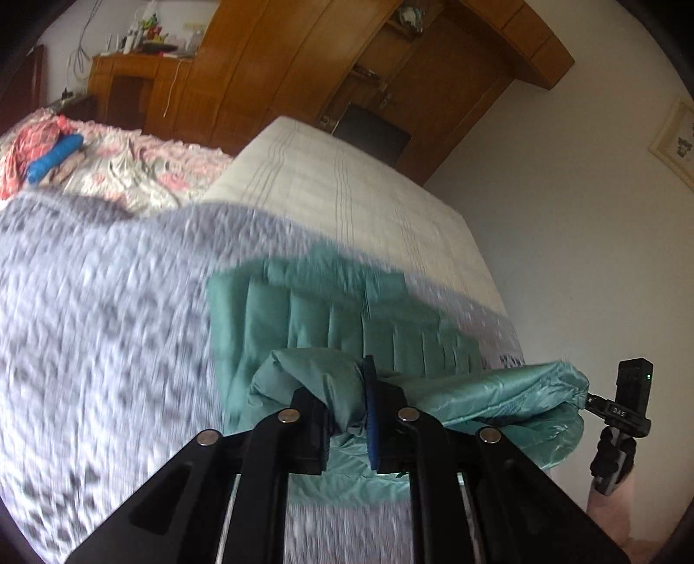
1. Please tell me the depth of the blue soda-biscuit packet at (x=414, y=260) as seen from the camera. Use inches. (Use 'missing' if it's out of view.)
missing
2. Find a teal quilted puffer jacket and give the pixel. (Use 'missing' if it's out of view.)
(x=347, y=317)
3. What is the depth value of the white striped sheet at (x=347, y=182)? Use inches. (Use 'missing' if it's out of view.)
29.4 in
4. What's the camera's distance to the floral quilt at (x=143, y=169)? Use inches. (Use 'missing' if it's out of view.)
29.1 in
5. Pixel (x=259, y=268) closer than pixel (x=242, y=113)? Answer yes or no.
Yes
